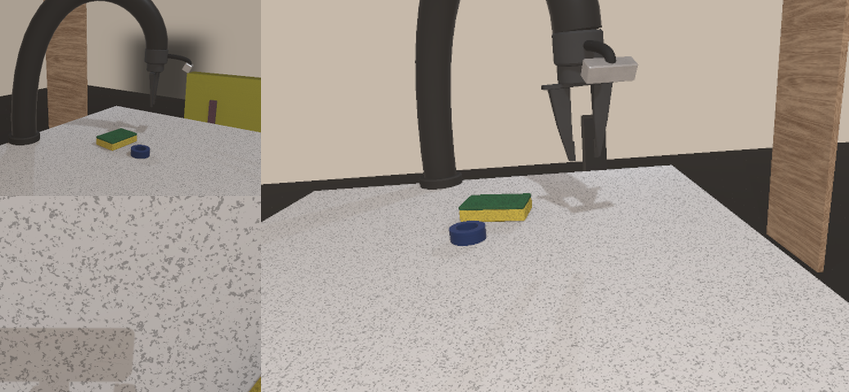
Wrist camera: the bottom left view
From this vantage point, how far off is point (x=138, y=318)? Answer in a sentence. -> Measured from the camera, point (x=138, y=318) is 240 mm away.
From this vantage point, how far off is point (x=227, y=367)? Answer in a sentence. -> Measured from the camera, point (x=227, y=367) is 255 mm away.
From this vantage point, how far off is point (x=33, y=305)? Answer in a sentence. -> Measured from the camera, point (x=33, y=305) is 235 mm away.
